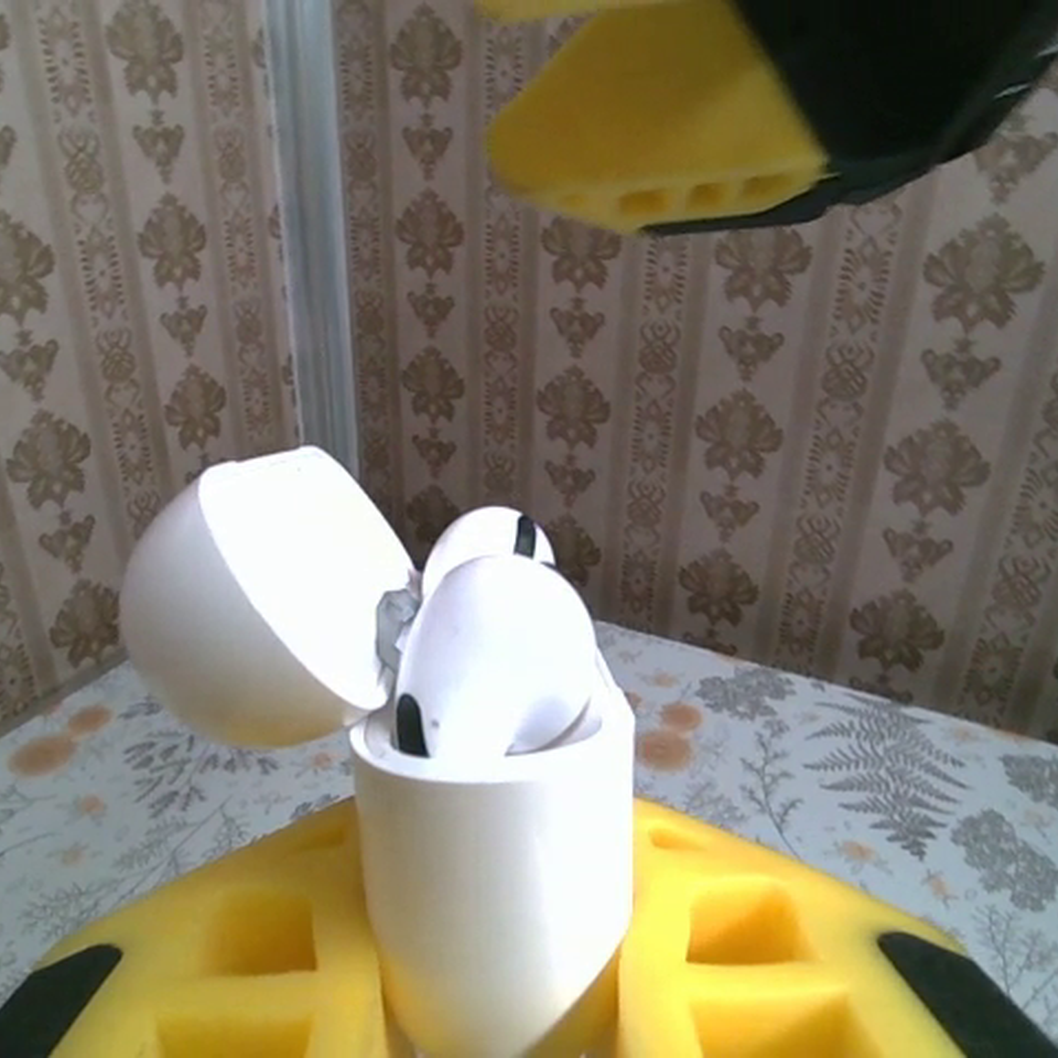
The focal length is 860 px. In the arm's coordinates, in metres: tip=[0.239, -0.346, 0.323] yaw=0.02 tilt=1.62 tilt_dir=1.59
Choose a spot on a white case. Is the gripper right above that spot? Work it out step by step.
White case: at (494, 882)
Where the gripper would land: below the picture
Offset right in the picture ≈ -0.001 m
Offset up in the picture ≈ -0.028 m, after correcting for the viewing angle (in raw pixels, the point is above the landing spot)
Picture right, in the arm's axes = (cos(yaw), sin(yaw)) = (cos(0.02), sin(0.02)) = (1.000, 0.020)
Picture up, in the arm's axes = (-sin(yaw), cos(yaw)) = (-0.020, 1.000)
Move = offset right × picture right + offset up × picture up = -0.001 × (1.000, 0.020) + (-0.028) × (-0.020, 1.000) = (0.000, -0.028) m
Goal = tip + move = (0.239, -0.346) + (0.000, -0.028) = (0.239, -0.374) m
Length of the move = √(0.000² + (-0.028)²) = 0.028 m
Lined up (within 0.02 m)? 0.028 ≥ 0.02, so no
